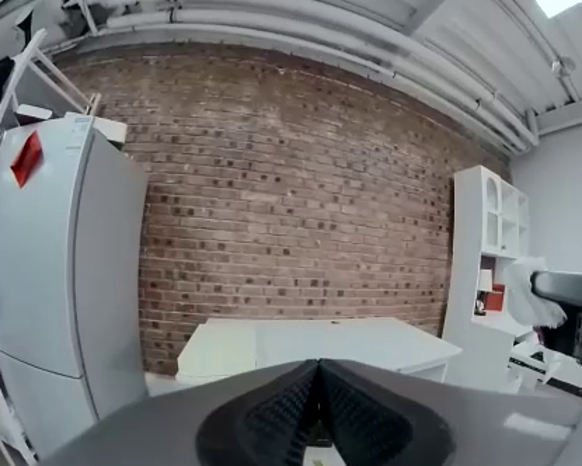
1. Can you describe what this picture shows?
A room with a tall brick wall, a fridge on the left, a white table in the middle and white shelves on the right, seen above a dark gripper.
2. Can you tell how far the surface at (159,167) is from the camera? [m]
1.13 meters
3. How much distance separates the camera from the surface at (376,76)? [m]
1.46 meters
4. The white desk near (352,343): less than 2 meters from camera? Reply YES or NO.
YES
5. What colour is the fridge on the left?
Light grey or white
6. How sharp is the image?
It is somewhat soft, with fine details looking smeared.
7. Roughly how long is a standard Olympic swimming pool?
50 metres
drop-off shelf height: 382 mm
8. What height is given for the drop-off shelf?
The drop-off shelf height is given as 382 mm.
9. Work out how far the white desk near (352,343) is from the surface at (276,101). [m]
1.49 meters
